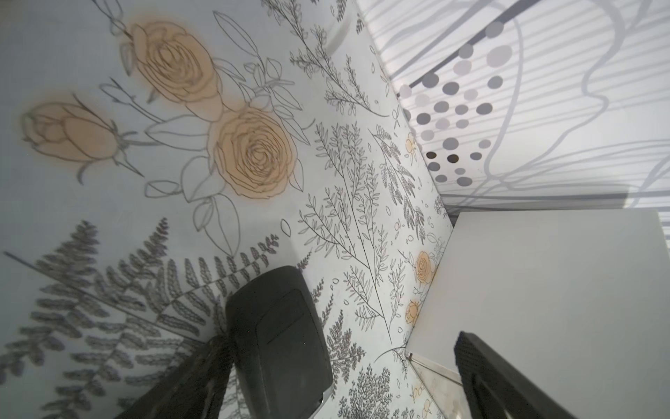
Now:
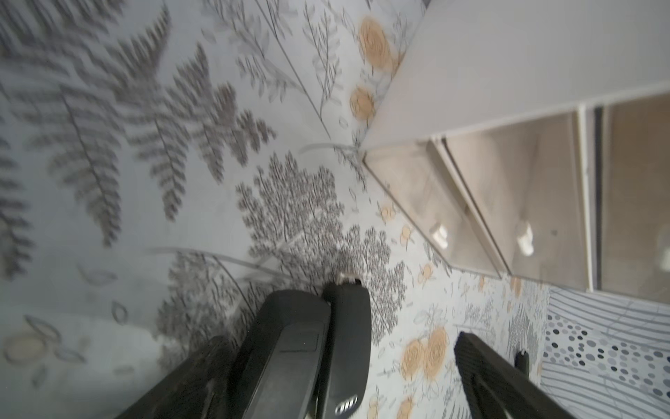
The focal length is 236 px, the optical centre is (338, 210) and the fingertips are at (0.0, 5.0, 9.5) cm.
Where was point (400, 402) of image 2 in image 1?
out of view
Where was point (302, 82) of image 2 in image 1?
[383, 311]
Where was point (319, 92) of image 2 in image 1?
[390, 314]
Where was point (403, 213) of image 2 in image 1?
[426, 389]
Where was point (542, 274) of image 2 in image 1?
out of view
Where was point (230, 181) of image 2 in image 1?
[337, 397]
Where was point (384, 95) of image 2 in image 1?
[425, 299]
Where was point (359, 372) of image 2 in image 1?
out of view
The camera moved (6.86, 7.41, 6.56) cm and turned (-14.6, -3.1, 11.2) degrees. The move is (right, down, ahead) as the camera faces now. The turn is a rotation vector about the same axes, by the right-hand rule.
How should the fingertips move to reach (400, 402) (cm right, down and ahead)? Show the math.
Match in image 1: out of view, so can't triangulate
Depth ≈ 18.7 cm
Right of the camera ≈ 4.8 cm
Down from the camera ≈ 14.3 cm
Offset = (right, down, depth) - fingertips = (4.8, 14.3, 18.7) - (0.0, 5.0, 9.5) = (4.8, 9.3, 9.2) cm
Between the fingers? no
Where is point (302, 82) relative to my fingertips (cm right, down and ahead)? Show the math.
Match in image 1: (383, 311)
Lens distortion: small, but non-square pixels can throw off triangulation
Depth ≈ 11.6 cm
Right of the camera ≈ -1.8 cm
Down from the camera ≈ -5.9 cm
Offset = (right, down, depth) - fingertips = (-1.8, -5.9, 11.6) - (0.0, 5.0, 9.5) = (-1.8, -10.9, 2.1) cm
Between the fingers? no
